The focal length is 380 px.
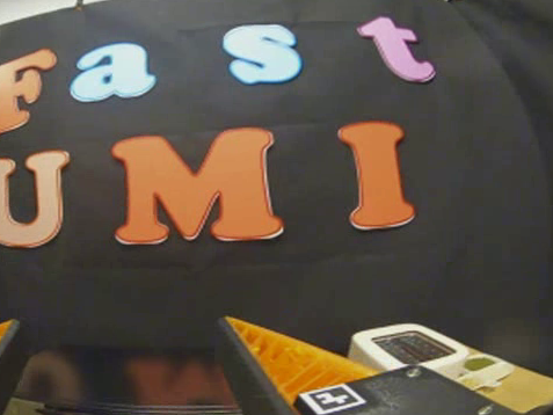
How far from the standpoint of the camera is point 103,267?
824 mm

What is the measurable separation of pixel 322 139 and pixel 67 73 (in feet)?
2.34

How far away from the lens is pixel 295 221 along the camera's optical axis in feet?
2.92

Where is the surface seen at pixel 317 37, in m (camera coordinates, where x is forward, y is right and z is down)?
(0.968, 0.153, -0.523)

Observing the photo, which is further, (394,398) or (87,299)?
(87,299)

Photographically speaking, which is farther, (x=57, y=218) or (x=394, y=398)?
(x=57, y=218)

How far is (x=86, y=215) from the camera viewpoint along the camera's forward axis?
2.728ft

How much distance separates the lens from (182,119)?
2.926 ft

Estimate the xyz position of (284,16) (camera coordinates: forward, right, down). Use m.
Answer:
(0.970, 0.072, -0.608)

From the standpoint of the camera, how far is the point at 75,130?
850 mm

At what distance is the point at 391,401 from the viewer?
0.09 metres

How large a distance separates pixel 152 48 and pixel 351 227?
29.24 inches

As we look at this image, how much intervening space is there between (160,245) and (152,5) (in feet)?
2.61

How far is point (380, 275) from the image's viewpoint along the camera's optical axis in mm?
905

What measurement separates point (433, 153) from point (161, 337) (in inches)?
34.26

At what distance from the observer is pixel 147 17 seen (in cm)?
92.5

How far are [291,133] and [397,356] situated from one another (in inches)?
24.05

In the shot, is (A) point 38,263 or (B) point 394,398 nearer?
(B) point 394,398

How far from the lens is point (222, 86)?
918mm

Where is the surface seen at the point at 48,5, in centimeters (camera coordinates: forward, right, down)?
(156.4, -115.7, -134.2)

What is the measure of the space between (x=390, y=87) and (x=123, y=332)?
1.00 m
